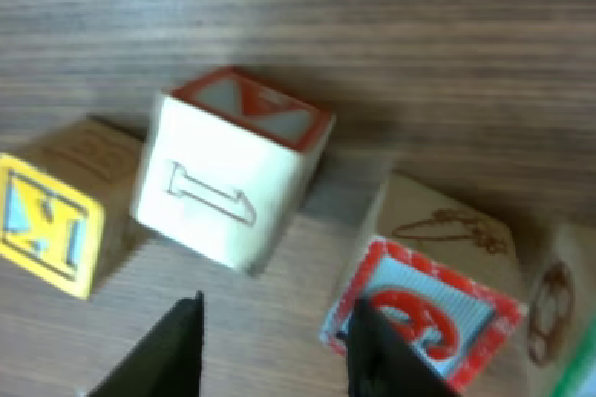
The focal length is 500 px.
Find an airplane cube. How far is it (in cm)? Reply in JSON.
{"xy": [239, 135], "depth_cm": 9.0}
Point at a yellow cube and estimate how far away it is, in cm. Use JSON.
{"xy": [65, 232], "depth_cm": 11.4}
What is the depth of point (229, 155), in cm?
9.3
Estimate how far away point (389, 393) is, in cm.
6.4
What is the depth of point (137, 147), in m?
0.132
